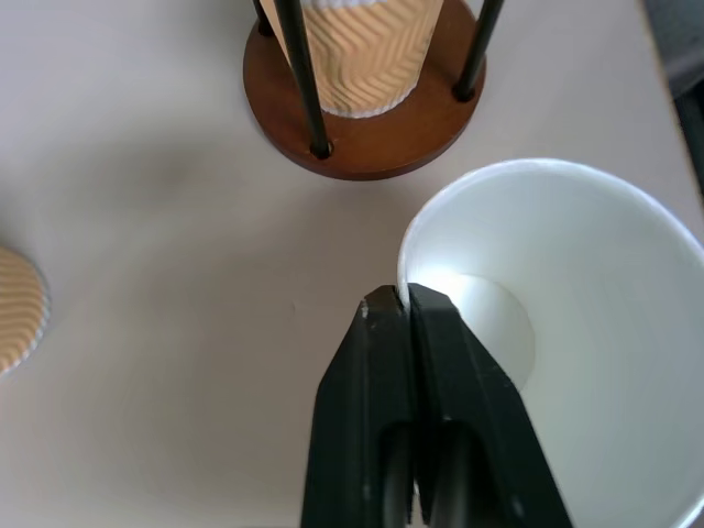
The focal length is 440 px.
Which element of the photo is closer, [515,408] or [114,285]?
[515,408]

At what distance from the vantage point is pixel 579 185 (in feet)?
0.296

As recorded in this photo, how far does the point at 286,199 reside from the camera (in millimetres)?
185

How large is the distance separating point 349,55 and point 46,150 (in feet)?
0.483

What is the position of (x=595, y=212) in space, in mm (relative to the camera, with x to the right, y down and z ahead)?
(53, -12, 95)

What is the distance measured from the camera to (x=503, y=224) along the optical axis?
0.114 metres

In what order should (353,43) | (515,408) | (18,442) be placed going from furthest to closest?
(18,442) > (353,43) > (515,408)

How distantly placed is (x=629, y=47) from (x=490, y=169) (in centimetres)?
16.8

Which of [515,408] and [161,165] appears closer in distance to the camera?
[515,408]

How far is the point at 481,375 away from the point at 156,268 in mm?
156

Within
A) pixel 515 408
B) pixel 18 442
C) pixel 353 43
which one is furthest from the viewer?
pixel 18 442

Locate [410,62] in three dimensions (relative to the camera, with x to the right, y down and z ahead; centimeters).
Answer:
(2.2, -7.6, 16.1)

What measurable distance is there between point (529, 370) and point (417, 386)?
3.93 inches

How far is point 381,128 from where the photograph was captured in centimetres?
18.6

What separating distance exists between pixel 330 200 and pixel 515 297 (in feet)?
0.275

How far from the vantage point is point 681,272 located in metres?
0.085

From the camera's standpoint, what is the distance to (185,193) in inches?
7.37

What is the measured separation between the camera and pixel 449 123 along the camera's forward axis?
0.185 meters

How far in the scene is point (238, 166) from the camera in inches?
7.43

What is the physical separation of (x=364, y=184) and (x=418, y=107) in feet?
0.136

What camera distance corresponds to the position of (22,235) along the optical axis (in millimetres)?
187

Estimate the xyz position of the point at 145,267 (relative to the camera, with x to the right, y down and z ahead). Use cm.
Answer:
(-8.7, 0.1, 18.2)
